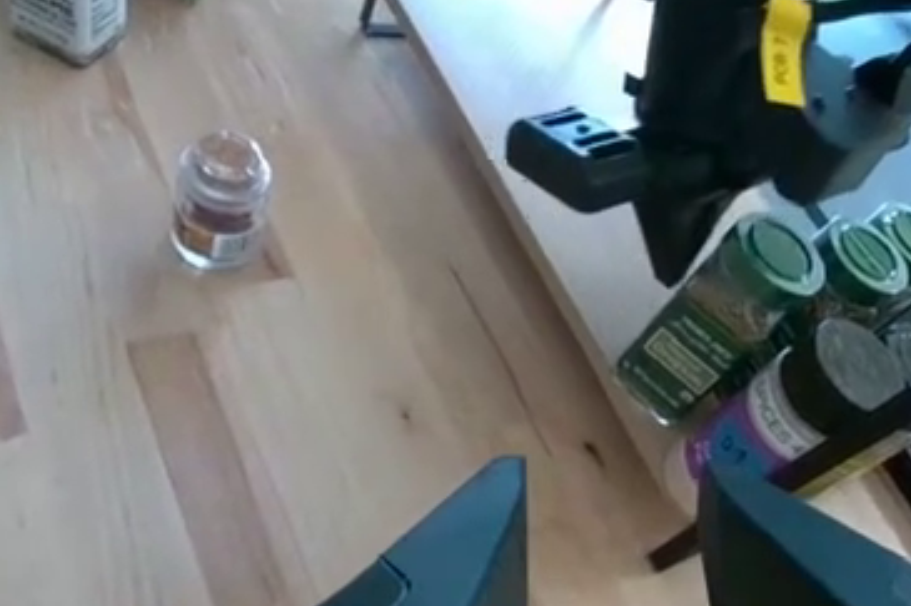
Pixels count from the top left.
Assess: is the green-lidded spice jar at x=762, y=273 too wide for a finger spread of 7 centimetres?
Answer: no
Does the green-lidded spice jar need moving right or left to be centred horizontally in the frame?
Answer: left
